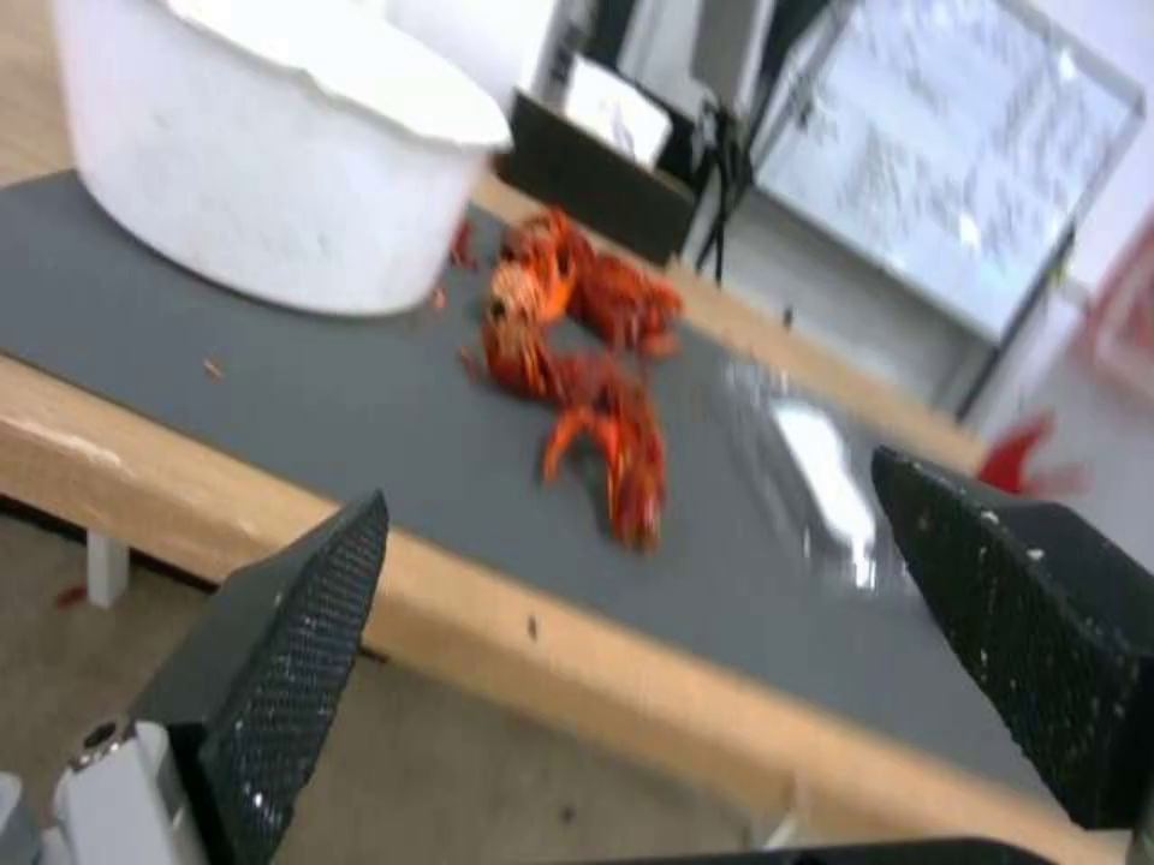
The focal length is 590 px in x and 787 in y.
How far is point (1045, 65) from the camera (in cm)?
240.3
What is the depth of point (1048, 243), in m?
2.676
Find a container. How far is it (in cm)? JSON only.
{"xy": [286, 145], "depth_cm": 24.3}
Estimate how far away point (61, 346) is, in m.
0.208
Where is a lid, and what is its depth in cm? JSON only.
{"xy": [350, 52], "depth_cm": 40.6}
